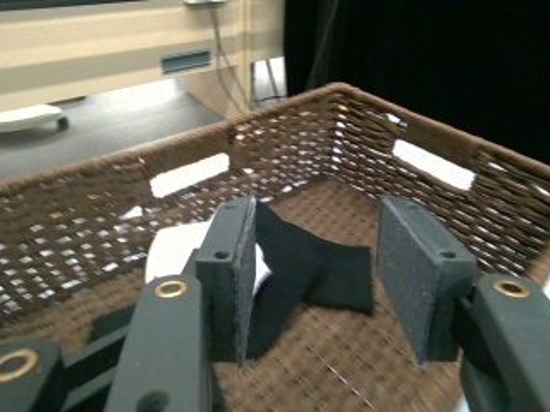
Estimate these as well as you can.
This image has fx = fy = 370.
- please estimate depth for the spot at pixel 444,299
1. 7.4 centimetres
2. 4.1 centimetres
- 1.
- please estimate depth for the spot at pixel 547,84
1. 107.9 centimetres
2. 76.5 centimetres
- 1.
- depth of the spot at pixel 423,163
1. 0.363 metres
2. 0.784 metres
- 1.
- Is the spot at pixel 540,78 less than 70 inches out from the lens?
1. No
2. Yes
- 2.
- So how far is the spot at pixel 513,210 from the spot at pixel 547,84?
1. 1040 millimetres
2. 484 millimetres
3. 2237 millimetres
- 1.
